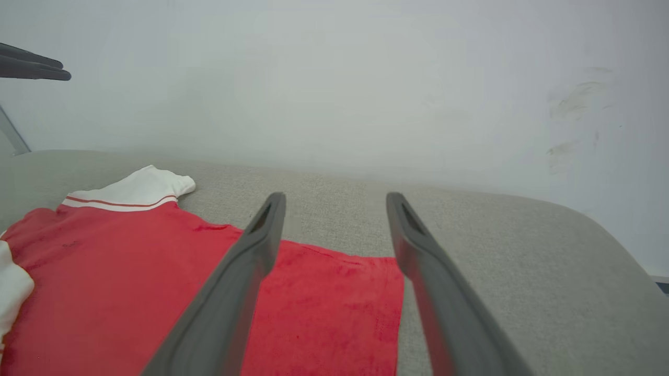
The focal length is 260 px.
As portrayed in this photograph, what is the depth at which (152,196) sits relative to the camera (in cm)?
35.6

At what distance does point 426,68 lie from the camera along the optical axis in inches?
17.27

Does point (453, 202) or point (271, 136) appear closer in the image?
point (453, 202)

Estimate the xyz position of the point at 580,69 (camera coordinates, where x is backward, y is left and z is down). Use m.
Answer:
(-0.389, -0.400, -0.185)

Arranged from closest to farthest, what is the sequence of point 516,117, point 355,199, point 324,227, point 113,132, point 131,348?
point 131,348 → point 324,227 → point 355,199 → point 516,117 → point 113,132

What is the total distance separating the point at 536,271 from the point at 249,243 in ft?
1.018

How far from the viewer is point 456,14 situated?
0.390 metres

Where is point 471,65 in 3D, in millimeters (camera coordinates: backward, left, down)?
(-421, -233, -201)

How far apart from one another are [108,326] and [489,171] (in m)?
0.614

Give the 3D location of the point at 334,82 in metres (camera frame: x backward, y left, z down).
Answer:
(-0.483, -0.002, -0.194)

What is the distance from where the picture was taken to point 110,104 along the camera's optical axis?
0.625 meters

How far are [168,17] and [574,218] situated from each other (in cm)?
77.4

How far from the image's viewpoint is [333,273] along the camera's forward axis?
247mm

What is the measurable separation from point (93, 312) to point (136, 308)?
3.9 centimetres

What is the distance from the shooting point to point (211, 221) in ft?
1.029

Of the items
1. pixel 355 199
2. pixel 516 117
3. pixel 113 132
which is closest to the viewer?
pixel 355 199

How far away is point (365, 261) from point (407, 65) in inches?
13.94

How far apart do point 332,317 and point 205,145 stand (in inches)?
22.07

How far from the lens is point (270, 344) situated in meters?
0.196

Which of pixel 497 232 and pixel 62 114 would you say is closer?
pixel 497 232

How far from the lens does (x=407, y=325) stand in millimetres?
211

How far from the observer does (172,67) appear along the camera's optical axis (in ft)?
1.749
